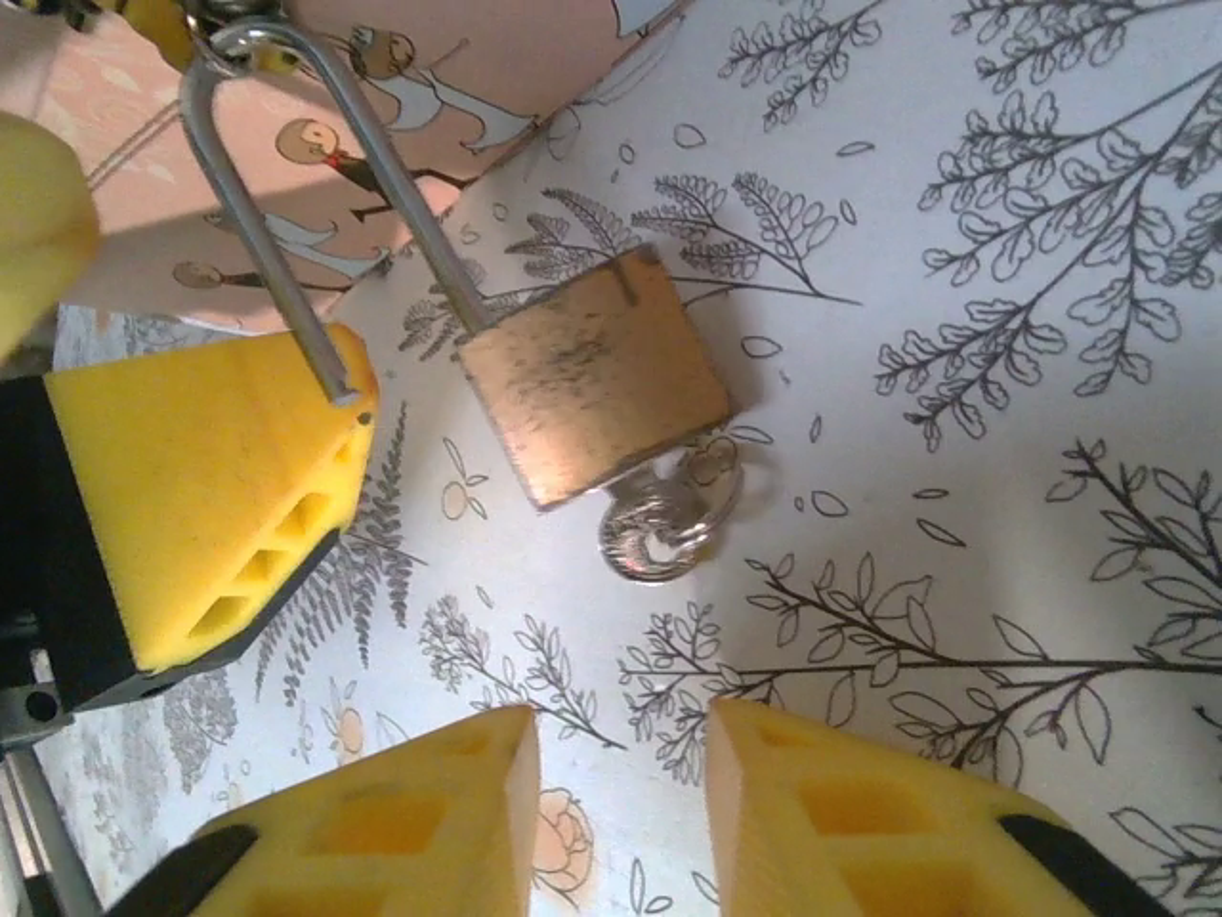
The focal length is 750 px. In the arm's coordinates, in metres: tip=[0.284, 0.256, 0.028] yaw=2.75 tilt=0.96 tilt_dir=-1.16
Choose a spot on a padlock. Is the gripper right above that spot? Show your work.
Padlock: at (596, 381)
Where the gripper would land: (702, 725)
Gap right in the picture ≈ -0.002 m
Gap up in the picture ≈ 0.047 m
Picture right, in the arm's axes = (cos(yaw), sin(yaw)) = (cos(2.75), sin(2.75)) = (-0.924, 0.382)
Picture up, in the arm's axes = (-sin(yaw), cos(yaw)) = (-0.382, -0.924)
Move = gap right × picture right + gap up × picture up = -0.002 × (-0.924, 0.382) + 0.047 × (-0.382, -0.924) = (-0.016, -0.044) m
New position = tip + move = (0.284, 0.256) + (-0.016, -0.044) = (0.268, 0.212) m
Distance to move = √((-0.016)² + (-0.044)²) = 0.047 m
Lined up (within 0.02 m)? 0.047 ≥ 0.02, so no
